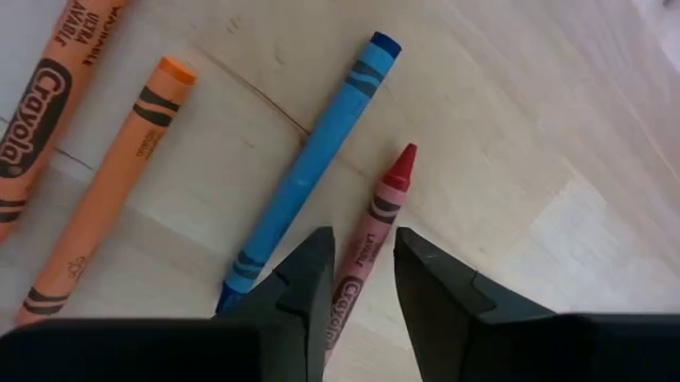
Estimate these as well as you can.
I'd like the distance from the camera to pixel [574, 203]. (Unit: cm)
approximately 12.4 centimetres
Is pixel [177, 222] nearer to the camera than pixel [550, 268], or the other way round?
pixel [177, 222]
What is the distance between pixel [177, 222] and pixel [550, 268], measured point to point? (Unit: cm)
approximately 13.4 centimetres
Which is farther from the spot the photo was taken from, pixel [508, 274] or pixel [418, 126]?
pixel [508, 274]
